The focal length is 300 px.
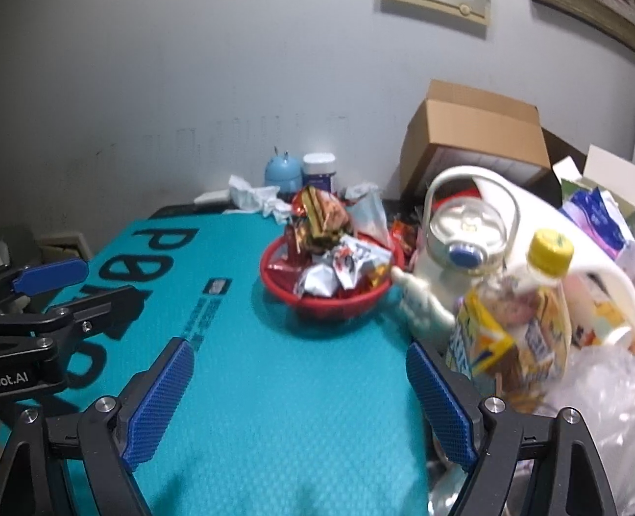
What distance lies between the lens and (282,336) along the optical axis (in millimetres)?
347

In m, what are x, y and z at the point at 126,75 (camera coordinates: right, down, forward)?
(-0.482, -0.469, 0.551)

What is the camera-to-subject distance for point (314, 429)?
0.804 ft

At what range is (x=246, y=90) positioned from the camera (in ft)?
1.889

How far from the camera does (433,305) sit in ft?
0.850

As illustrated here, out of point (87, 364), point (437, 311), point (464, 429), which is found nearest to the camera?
point (464, 429)

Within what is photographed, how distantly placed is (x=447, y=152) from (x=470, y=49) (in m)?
0.312

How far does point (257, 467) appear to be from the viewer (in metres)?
0.213

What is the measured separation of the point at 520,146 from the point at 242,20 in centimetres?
59.5

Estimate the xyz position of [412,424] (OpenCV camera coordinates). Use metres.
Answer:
(0.089, 0.152, 0.237)

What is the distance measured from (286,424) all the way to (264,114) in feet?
1.956

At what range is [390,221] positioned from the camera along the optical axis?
0.564 m

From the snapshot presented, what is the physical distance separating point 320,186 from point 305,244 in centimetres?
29.2

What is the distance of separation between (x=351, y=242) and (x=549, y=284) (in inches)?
8.98

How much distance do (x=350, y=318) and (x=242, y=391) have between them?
147mm

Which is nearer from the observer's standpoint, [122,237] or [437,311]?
[437,311]

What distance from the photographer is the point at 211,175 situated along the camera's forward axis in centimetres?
69.5

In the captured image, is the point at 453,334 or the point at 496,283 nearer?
the point at 496,283

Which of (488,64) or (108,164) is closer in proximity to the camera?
(488,64)

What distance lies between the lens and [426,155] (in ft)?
1.426

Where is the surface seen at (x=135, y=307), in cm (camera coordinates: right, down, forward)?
(-9.3, 2.6, 13.3)

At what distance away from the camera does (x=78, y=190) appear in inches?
29.48

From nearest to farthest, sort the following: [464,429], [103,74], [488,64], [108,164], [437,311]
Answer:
[464,429] < [437,311] < [488,64] < [103,74] < [108,164]
